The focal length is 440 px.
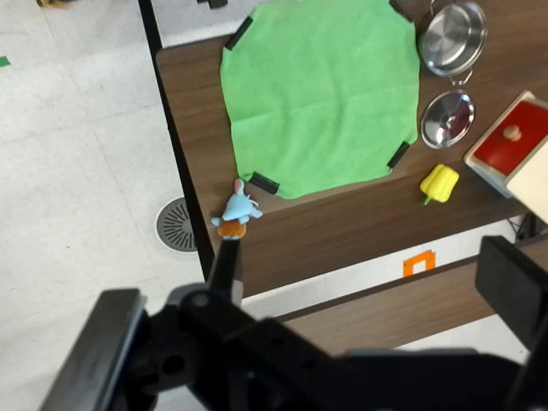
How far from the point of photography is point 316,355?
0.292 ft

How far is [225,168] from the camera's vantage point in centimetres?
66.4

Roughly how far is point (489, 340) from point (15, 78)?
2.233 m

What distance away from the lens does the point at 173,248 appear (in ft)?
4.949

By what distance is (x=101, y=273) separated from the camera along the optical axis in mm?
1499

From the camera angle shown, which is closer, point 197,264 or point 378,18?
point 378,18

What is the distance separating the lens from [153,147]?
1.344 metres

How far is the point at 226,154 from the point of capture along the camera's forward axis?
2.145ft

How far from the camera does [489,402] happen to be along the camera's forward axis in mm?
83

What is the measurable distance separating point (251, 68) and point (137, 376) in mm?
559

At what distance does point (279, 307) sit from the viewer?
5.428 feet

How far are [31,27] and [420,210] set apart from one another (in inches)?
41.45

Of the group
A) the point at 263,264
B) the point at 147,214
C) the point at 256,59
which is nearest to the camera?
the point at 256,59

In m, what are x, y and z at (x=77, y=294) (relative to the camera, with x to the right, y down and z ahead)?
(-0.668, 0.305, 1.512)

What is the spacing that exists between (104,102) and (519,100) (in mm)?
1045

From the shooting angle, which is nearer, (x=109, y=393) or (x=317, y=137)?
(x=109, y=393)

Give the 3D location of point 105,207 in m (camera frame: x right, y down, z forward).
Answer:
(-0.533, 0.008, 1.398)

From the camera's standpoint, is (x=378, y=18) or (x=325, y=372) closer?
(x=325, y=372)

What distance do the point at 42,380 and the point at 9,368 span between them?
0.399 feet

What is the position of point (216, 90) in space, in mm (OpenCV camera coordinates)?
(-79, -159, 607)

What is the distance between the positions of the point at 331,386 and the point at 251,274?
0.700 metres

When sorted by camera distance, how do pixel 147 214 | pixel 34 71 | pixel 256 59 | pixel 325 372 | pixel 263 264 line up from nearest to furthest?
pixel 325 372 → pixel 256 59 → pixel 263 264 → pixel 34 71 → pixel 147 214

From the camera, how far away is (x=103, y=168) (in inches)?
52.79
